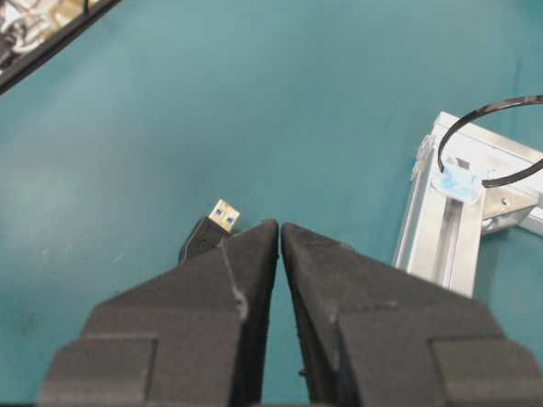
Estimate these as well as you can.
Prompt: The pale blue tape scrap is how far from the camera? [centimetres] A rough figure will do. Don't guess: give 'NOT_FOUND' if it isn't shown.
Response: Maybe 28 centimetres.

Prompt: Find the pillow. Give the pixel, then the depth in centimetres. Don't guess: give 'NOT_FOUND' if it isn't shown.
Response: NOT_FOUND

